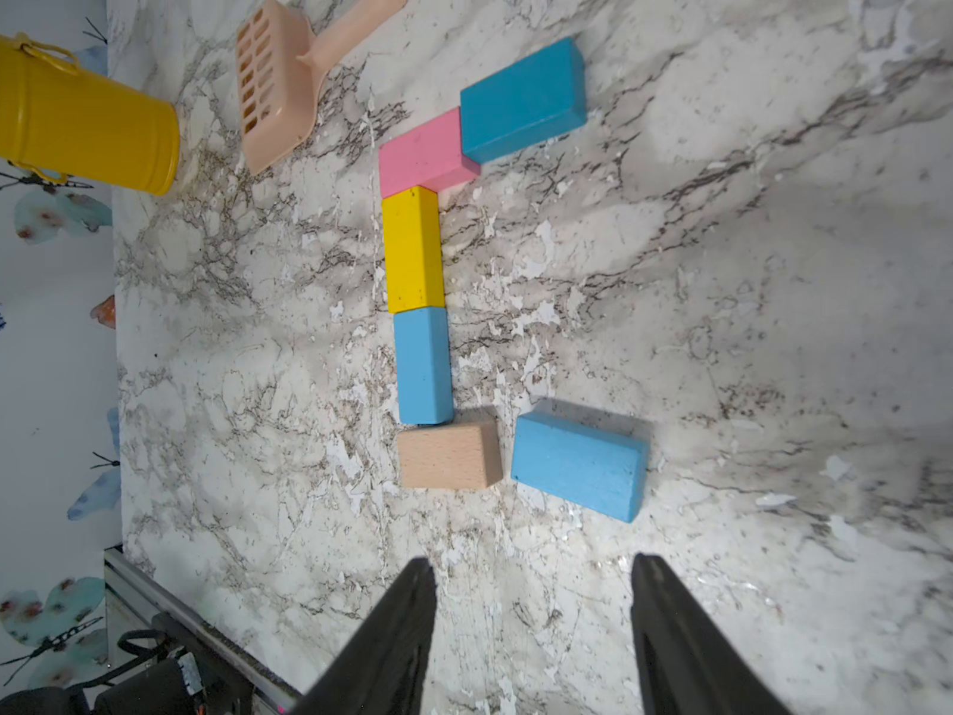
Q: How far do I shift left or right to line up with the light blue block near (423, 364)?
(a) left: 5.5 centimetres
(b) right: 5.5 centimetres
A: a
Q: How far do I shift left or right to line up with the yellow block near (414, 246)?
(a) right: 6.0 centimetres
(b) left: 6.0 centimetres
A: b
Q: How far do I shift left or right to line up with the tan block near (449, 454)?
(a) left: 3.9 centimetres
(b) right: 3.9 centimetres
A: a
Q: How far do I shift left or right to line up with the pink block near (423, 158)?
(a) right: 5.4 centimetres
(b) left: 5.4 centimetres
A: b
Q: If the end effector should aim straight at the teal block near (522, 99), what in-plane move is needed?
(a) left: 0.3 centimetres, then down: 10.3 centimetres
(b) left: 0.3 centimetres, then up: 10.3 centimetres
A: b
Q: How far ahead of your fingertips is the yellow block near (414, 246), counting only the way the gripper faces?
(a) 15.3 centimetres
(b) 25.5 centimetres
(c) 71.1 centimetres
(d) 42.6 centimetres
A: a
Q: Work out how far the teal block near (522, 99) is from the camera's viewpoint.
(a) 26.4 centimetres
(b) 12.0 centimetres
(c) 17.8 centimetres
A: c
Q: What advance is still needed to bring the fingertips level with the pink block near (423, 158)?
(a) 26.6 centimetres
(b) 16.7 centimetres
(c) 42.3 centimetres
A: b
